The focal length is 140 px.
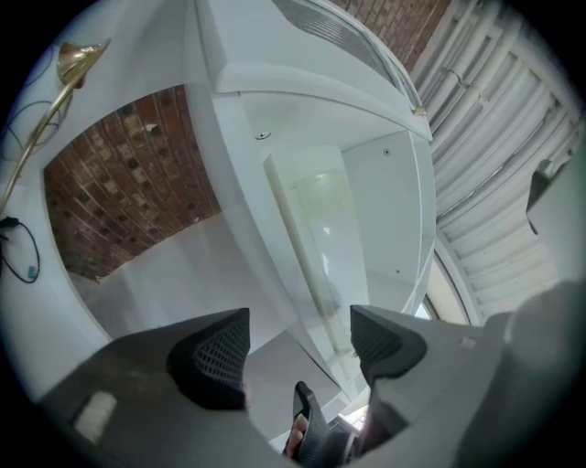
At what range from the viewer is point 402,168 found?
21.9 cm

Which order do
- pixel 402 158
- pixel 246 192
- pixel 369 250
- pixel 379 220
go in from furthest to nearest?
pixel 369 250
pixel 379 220
pixel 402 158
pixel 246 192

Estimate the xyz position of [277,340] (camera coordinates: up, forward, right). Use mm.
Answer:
(-279, 312, -48)

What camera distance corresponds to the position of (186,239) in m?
0.607

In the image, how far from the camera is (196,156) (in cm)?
40.0

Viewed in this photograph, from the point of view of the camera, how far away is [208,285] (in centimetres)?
57.3

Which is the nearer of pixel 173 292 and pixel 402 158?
pixel 402 158

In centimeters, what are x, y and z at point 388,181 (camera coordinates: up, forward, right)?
(11.9, 25.6, 20.2)

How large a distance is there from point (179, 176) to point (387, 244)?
29.14 inches

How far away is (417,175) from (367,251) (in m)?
0.252

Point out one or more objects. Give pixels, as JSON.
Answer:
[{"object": "panel", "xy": [321, 215]}]

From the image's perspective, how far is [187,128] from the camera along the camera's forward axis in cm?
30.0

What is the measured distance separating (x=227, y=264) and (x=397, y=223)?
69.8 cm

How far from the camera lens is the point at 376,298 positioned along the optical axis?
12.40 inches

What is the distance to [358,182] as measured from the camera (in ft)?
1.048

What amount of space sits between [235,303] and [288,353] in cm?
41.4

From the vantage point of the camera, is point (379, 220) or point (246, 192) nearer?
point (246, 192)

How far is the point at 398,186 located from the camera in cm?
24.2
